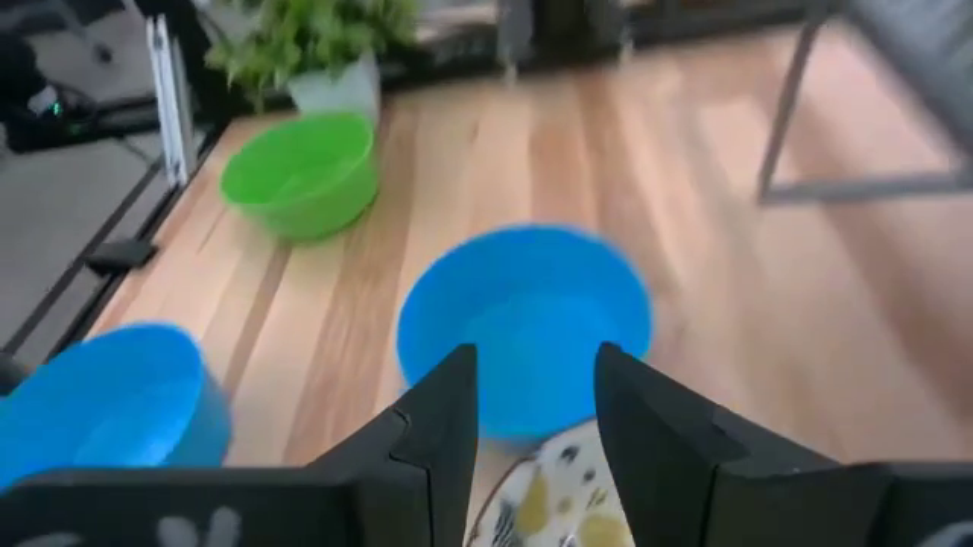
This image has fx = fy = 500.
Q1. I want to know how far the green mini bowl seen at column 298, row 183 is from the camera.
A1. Close to 40.9 centimetres.

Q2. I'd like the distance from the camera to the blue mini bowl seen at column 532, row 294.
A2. The blue mini bowl seen at column 532, row 294 sits about 29.4 centimetres away.

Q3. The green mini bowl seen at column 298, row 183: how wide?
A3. Around 11.3 centimetres across.

